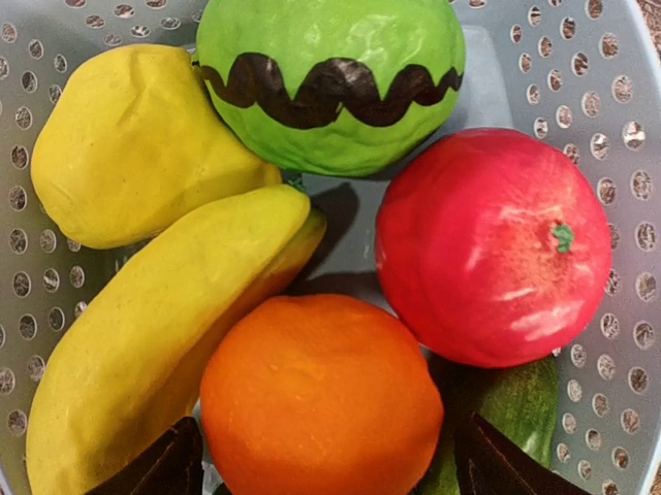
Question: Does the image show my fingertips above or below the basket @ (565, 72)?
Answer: below

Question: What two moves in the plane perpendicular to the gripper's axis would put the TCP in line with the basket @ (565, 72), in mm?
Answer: 85 mm to the right and 106 mm up

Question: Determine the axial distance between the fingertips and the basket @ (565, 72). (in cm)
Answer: 5.1 cm

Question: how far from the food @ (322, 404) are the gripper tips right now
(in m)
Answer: 0.028 m

